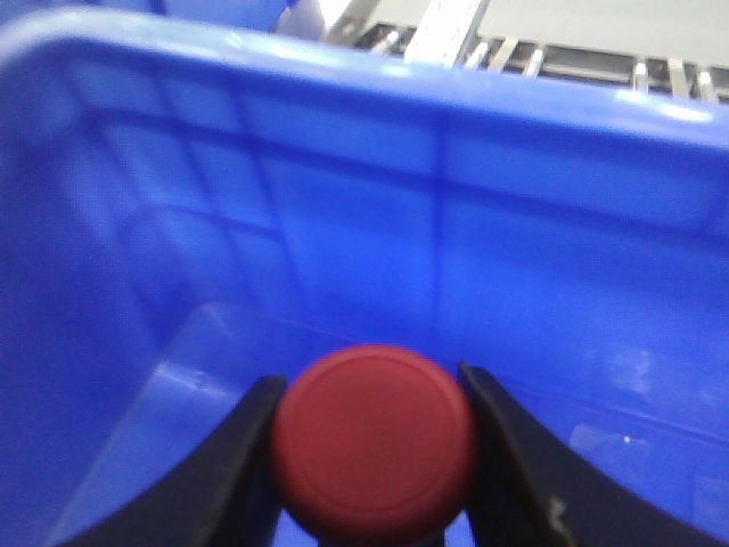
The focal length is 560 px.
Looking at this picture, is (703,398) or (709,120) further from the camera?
(703,398)

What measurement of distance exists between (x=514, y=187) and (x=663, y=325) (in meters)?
0.074

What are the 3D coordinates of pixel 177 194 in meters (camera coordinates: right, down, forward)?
(-0.075, -0.027, 0.228)

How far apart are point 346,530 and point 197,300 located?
21.9 cm

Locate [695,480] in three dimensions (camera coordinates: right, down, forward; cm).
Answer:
(13.7, 9.0, 23.1)

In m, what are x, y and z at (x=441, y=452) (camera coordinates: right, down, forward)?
(0.014, 0.033, 0.096)

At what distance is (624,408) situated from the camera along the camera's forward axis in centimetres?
23.9

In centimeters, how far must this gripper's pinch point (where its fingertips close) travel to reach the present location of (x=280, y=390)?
2.2

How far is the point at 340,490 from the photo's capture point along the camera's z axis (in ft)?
0.302

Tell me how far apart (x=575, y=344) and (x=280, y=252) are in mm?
122

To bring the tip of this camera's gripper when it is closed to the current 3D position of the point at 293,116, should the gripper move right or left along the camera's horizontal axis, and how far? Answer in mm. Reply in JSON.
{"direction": "left", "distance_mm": 24}

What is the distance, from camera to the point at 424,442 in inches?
3.81

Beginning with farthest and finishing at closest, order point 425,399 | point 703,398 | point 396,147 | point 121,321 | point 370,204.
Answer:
point 121,321 → point 703,398 → point 370,204 → point 396,147 → point 425,399

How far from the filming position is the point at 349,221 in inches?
7.94

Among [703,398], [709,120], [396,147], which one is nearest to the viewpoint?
[709,120]

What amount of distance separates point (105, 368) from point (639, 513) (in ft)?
0.766

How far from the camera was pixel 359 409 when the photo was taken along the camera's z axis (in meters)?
0.101

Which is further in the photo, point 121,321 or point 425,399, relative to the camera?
point 121,321

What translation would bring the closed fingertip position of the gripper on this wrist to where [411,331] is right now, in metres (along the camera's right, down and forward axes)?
(0.020, -0.001, 0.133)

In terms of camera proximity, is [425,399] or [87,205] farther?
[87,205]

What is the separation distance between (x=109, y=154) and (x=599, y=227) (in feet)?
0.569

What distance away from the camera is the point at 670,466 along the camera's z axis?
0.235m

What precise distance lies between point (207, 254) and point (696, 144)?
198 millimetres

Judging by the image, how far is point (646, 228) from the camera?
156 mm

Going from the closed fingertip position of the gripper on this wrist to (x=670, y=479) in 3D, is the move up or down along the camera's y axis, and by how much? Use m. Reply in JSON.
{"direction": "down", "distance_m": 0.058}

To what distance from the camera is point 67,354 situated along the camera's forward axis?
0.738ft

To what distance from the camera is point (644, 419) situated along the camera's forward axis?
0.790 feet
